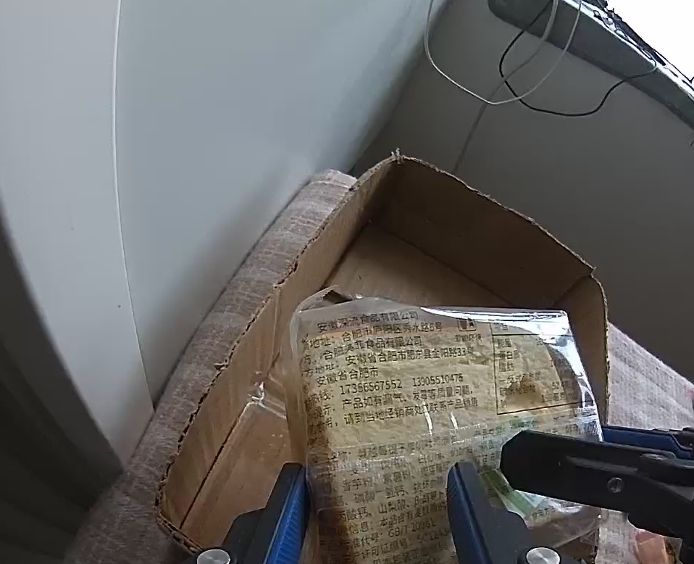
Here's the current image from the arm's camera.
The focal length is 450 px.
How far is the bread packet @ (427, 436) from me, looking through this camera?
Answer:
I'd say 0.12 m.
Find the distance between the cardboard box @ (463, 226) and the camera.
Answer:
I'd estimate 0.30 m.
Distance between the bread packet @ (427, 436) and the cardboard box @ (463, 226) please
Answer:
My estimate is 0.21 m.
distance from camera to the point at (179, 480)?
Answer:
It's about 0.14 m away.
